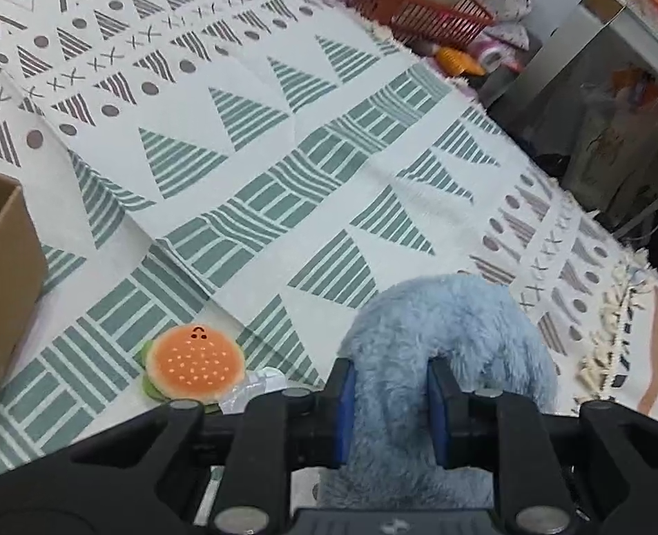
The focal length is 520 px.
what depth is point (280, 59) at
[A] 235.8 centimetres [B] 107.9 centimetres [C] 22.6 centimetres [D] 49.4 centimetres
[D]
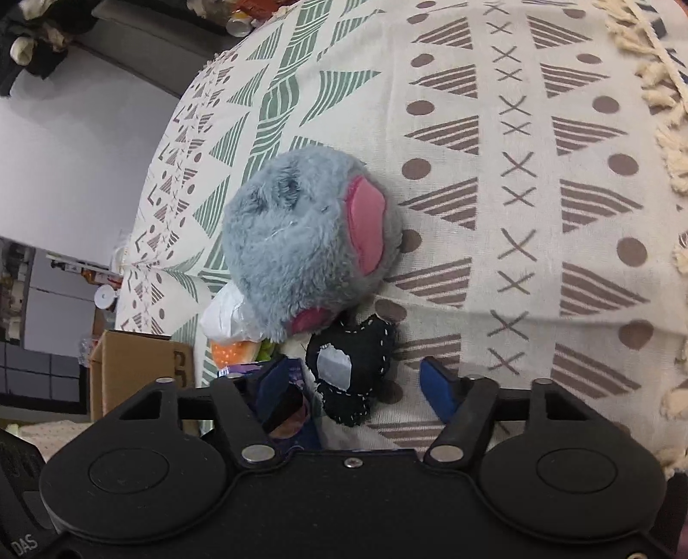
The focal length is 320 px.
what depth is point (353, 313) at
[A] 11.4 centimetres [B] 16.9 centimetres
[B]
